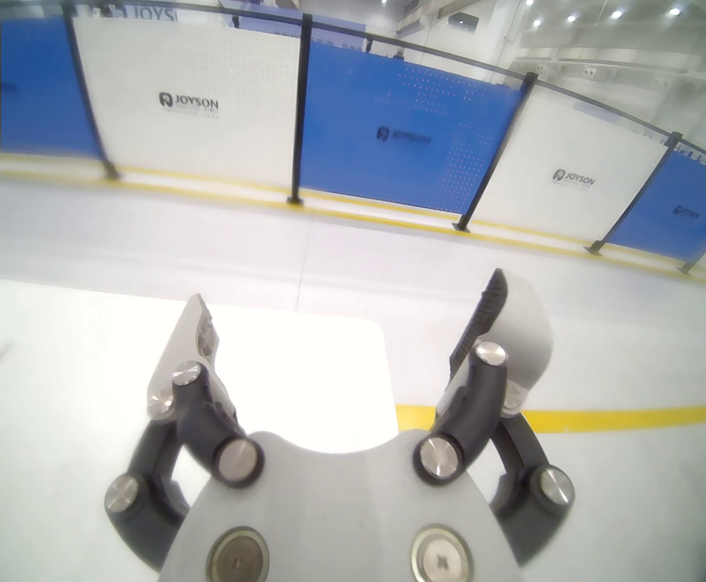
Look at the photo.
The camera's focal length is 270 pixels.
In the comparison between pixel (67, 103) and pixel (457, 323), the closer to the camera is pixel (457, 323).
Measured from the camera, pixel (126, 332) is forty centimetres away.
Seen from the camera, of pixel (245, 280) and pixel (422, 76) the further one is pixel (422, 76).
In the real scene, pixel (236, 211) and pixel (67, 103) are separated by one hundred forty-six centimetres, point to point.
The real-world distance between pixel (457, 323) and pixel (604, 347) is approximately ninety-seven centimetres.
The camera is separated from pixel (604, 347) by one hundred forty-eight centimetres.
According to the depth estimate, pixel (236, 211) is one hundred eighty-six centimetres from the camera.
